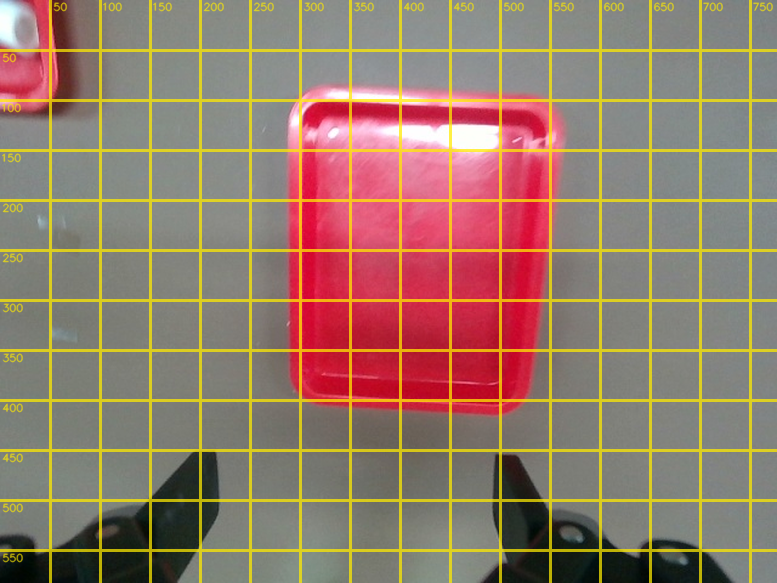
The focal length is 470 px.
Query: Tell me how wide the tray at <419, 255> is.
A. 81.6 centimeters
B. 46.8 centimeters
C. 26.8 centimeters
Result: C
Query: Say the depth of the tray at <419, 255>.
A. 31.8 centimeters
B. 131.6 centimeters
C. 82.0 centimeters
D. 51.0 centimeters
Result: D
